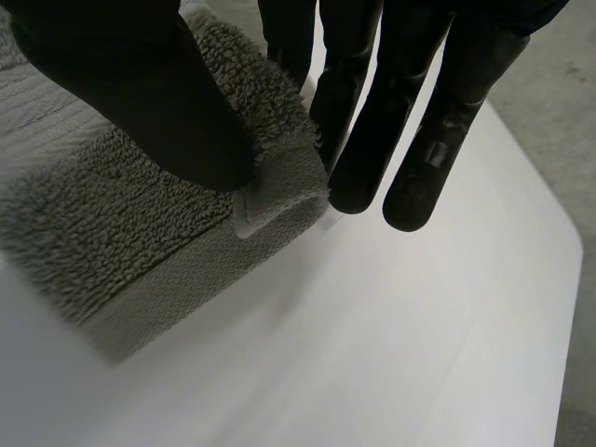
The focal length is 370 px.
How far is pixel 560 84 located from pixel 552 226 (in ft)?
0.676

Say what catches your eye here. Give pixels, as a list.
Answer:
- towel (113,234)

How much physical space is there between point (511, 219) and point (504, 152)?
0.442 ft

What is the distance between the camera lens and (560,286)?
0.461 m

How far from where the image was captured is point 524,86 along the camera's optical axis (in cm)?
55.0

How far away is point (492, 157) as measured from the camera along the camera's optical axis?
49.6 centimetres

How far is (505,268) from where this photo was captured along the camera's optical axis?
0.388 m

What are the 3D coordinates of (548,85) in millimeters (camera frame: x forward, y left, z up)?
(533, -373, 199)

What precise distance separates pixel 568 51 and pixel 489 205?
0.276 metres

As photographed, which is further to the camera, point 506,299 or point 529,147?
point 529,147

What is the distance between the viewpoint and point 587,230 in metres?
0.578

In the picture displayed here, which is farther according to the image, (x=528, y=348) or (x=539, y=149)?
(x=539, y=149)

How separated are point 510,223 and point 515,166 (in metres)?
0.139

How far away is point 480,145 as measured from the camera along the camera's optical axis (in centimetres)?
48.9

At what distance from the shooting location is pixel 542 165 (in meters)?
0.580

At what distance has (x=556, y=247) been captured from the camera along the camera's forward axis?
19.76 inches

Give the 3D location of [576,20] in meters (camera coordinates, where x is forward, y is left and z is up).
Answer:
(0.486, -0.376, 0.268)
